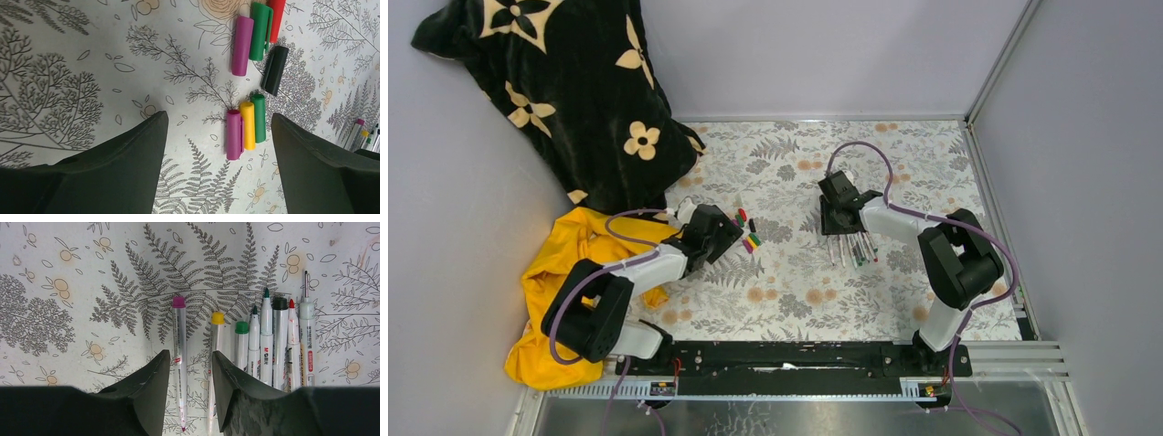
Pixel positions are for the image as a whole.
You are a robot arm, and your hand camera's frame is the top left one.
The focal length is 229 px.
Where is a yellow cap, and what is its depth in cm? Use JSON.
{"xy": [247, 125], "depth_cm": 18.5}
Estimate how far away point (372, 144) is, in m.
0.354
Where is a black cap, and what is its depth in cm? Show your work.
Location: (275, 70)
Edge pixels: (267, 92), (280, 46)
Size in pixels = √((280 - 267)² + (92 - 46)²) = 48 px
Real size ≈ 3.9 cm
Distance from the camera = focal length × real size / size in pixels = 229 × 3.9 / 48 = 18.6 cm
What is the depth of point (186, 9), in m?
0.140
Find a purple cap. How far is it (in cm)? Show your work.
Location: (242, 46)
Edge pixels: (239, 76), (245, 16)
Size in pixels = √((245 - 239)² + (76 - 16)²) = 60 px
Real size ≈ 4.2 cm
Distance from the camera = focal length × real size / size in pixels = 229 × 4.2 / 60 = 16.0 cm
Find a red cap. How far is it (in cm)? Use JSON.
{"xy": [276, 12], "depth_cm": 16.9}
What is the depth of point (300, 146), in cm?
9.5
